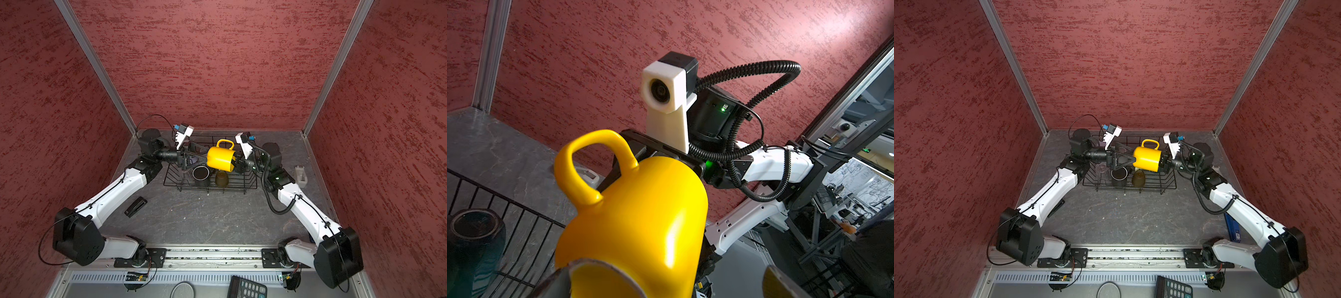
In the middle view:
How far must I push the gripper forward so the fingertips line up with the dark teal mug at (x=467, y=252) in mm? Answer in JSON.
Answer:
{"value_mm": 112}
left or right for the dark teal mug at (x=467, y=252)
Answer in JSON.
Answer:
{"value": "left"}
